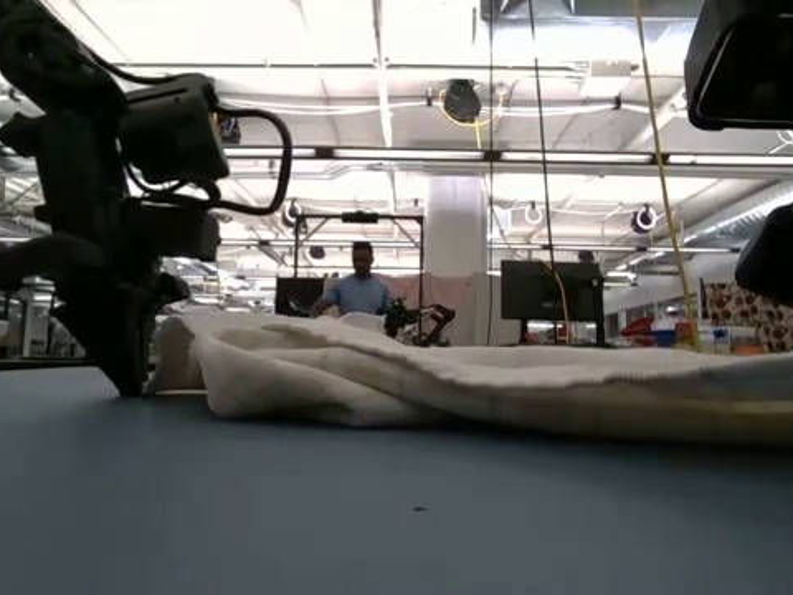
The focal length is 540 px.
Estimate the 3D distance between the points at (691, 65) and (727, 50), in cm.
2.6
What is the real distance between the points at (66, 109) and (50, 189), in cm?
7.3
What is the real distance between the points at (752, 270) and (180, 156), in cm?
36.6
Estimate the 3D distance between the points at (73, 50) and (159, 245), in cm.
14.9
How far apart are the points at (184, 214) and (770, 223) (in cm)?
34.1
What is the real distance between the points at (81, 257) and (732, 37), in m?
0.32
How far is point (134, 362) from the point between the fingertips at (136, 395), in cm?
2.6
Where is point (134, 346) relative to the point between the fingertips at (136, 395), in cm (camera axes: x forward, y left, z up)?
-0.4, -0.1, 3.6
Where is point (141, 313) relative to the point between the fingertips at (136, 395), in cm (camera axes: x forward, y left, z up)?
1.5, 0.3, 5.9
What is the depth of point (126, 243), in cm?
37.0
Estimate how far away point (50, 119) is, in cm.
38.2
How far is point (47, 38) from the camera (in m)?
0.38
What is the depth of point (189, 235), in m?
0.38
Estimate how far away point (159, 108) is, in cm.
39.2
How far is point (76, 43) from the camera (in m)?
0.39
